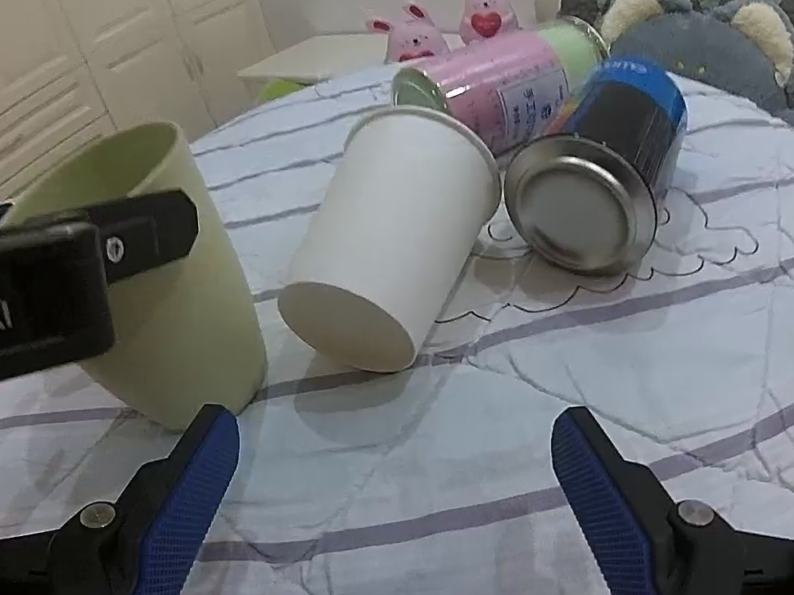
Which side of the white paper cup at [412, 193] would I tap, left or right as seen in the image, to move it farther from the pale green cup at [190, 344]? left
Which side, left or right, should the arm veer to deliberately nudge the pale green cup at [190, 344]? left
